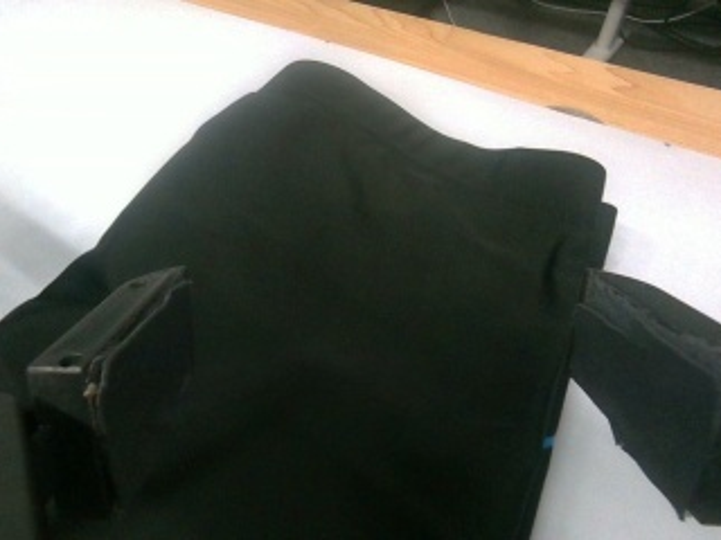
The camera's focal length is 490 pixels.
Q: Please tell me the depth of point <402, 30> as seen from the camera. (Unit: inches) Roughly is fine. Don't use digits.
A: Fourteen inches
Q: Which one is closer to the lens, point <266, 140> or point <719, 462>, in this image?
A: Point <719, 462>
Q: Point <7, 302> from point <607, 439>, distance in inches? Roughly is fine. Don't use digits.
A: Nine inches
